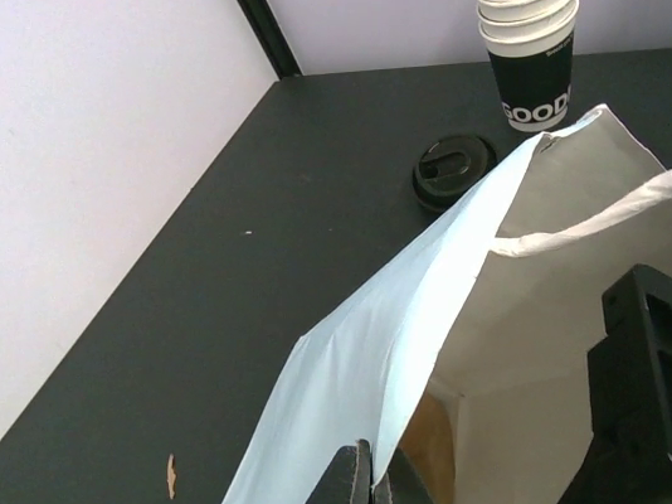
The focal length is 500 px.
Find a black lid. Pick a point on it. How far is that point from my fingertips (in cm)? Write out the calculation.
Where the fingertips would meet: pixel (372, 472), depth ≈ 9.6 cm
Black lid: pixel (458, 160), depth ≈ 46.7 cm
Forward = object depth − fingertip depth = 46.7 − 9.6 = 37.1 cm
Right of the fingertips ≈ 8.4 cm
Down from the fingertips ≈ -16.7 cm
Straight-line distance = √(forward² + right² + down²) = √(37.1² + 8.4² + (-16.7)²) = 41.5 cm
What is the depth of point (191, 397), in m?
0.475
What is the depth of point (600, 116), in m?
0.139
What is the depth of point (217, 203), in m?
0.650
